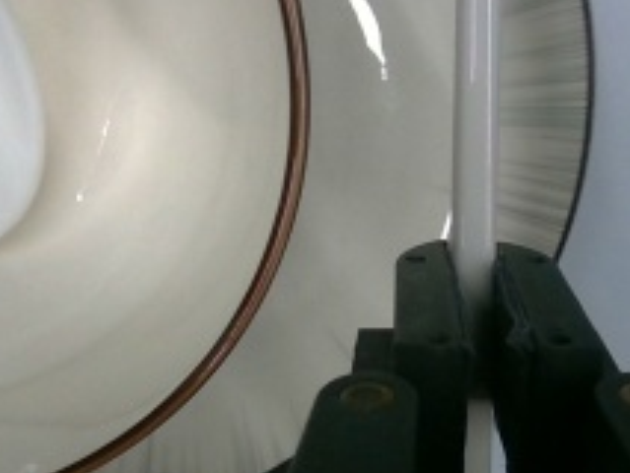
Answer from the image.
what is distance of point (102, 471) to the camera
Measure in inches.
Around 5.8 inches.
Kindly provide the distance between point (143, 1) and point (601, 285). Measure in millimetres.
Around 134 millimetres.
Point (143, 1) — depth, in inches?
Around 5.2 inches.
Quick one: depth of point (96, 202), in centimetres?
Around 14.0 centimetres.
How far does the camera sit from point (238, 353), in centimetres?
Around 15.9 centimetres.
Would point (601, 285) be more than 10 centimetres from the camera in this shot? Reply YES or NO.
YES.
